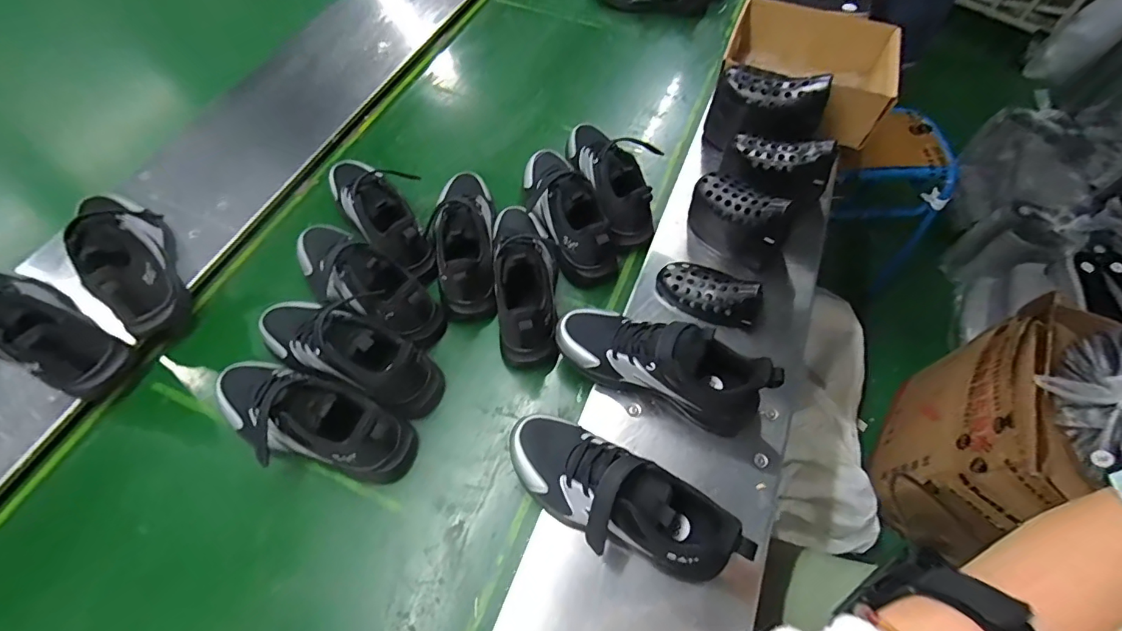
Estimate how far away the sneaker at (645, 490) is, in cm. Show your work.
Opposite edges: (510, 437), (754, 557)
True size across the line of sight ≈ 28.0 cm
Apparent size = √((754 - 510)² + (557 - 437)²) = 272 px
Focal length ≈ 480 px
Distance = focal length · true size / apparent size = 480 · 28.0 / 272 = 49.4 cm
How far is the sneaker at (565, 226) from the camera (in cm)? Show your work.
Opposite edges: (536, 152), (605, 281)
True size across the line of sight ≈ 22.3 cm
Apparent size = √((605 - 536)² + (281 - 152)²) = 146 px
Distance = focal length · true size / apparent size = 480 · 22.3 / 146 = 73.3 cm
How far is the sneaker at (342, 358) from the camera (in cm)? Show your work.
Opposite edges: (262, 313), (443, 396)
True size across the line of sight ≈ 24.8 cm
Apparent size = √((443 - 262)² + (396 - 313)²) = 199 px
Distance = focal length · true size / apparent size = 480 · 24.8 / 199 = 59.8 cm
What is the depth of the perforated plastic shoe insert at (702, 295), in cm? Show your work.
Opposite edges: (655, 278), (761, 310)
True size across the line of sight ≈ 15.1 cm
Apparent size = √((761 - 655)² + (310 - 278)²) = 111 px
Distance = focal length · true size / apparent size = 480 · 15.1 / 111 = 65.3 cm
